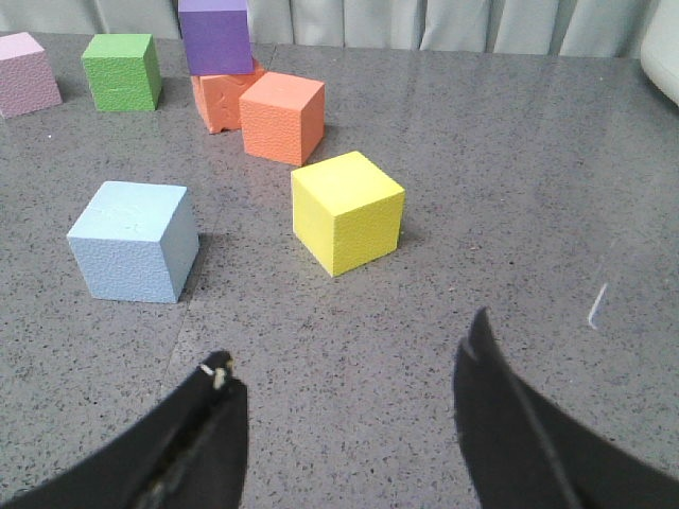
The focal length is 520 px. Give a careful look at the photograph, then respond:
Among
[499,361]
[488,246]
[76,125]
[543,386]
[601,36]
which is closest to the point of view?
[499,361]

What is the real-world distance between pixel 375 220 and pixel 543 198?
182 mm

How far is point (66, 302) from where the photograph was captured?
36.5 cm

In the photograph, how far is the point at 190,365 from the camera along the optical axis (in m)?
0.33

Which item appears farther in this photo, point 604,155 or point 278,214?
point 604,155

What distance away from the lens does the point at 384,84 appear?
630 mm

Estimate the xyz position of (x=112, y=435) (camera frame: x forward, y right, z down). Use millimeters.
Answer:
(294, -124, 108)

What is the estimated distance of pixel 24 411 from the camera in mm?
303

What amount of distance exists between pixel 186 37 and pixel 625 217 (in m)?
0.41

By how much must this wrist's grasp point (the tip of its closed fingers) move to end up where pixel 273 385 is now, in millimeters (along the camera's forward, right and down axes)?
(202, -41, 55)

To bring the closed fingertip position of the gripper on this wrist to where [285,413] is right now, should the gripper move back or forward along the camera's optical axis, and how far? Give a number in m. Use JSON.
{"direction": "forward", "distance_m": 0.189}

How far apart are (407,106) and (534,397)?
1.746ft

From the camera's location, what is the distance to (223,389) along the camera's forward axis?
0.316 ft

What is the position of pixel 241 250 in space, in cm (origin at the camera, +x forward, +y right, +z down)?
(40.7, -7.4, 0.7)

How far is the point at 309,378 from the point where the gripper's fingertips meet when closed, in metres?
0.21

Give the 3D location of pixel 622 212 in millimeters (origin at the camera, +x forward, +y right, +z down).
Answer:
(453, 246, -26)

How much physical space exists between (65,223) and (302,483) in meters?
0.29

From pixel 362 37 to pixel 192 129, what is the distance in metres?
0.30

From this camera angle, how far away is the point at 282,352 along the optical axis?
1.106 ft

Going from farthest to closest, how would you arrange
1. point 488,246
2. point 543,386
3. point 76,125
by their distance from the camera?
1. point 76,125
2. point 488,246
3. point 543,386

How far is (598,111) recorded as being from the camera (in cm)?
58.6

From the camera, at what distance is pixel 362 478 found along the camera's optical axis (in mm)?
279

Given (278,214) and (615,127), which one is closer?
(278,214)

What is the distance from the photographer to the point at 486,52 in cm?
70.7

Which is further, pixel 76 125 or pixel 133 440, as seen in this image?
pixel 76 125

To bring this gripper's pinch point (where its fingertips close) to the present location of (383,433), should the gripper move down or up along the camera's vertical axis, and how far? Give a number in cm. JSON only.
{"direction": "down", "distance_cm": 7.6}

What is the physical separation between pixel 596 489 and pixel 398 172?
17.29 inches
